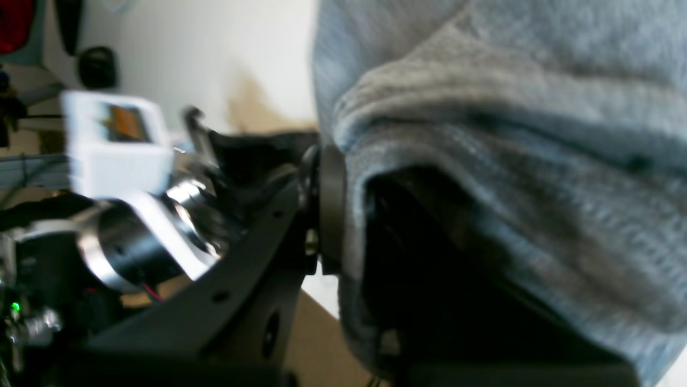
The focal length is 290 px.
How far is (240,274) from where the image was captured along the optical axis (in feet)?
0.209

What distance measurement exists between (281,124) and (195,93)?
5.40 inches

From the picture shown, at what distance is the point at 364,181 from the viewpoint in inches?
3.76

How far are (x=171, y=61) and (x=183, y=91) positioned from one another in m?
0.041

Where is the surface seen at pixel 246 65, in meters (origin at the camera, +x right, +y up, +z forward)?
(-0.086, 0.113, 0.259)

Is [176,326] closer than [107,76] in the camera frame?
Yes

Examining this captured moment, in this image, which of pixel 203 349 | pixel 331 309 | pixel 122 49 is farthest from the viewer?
pixel 122 49

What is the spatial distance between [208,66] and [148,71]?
0.138m

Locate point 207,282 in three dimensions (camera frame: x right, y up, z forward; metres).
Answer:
(-0.029, -0.019, 0.062)

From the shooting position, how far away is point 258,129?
0.858 ft

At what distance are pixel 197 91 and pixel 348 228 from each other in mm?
293

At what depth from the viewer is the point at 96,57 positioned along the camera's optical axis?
1.432 ft

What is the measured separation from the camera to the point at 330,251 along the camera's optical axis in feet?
0.311

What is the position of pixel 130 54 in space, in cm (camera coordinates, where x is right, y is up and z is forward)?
(-29.0, 18.9, 39.5)

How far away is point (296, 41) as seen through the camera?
0.222 meters

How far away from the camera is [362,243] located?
94mm

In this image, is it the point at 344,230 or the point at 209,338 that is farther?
the point at 344,230

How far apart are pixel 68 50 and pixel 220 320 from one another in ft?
2.466

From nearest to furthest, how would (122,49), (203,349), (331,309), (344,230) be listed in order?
1. (203,349)
2. (344,230)
3. (331,309)
4. (122,49)

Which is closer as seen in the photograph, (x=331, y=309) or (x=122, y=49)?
(x=331, y=309)

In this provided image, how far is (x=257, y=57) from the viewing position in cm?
24.9

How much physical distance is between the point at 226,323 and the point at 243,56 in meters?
0.262

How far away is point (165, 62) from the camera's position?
34.2 cm
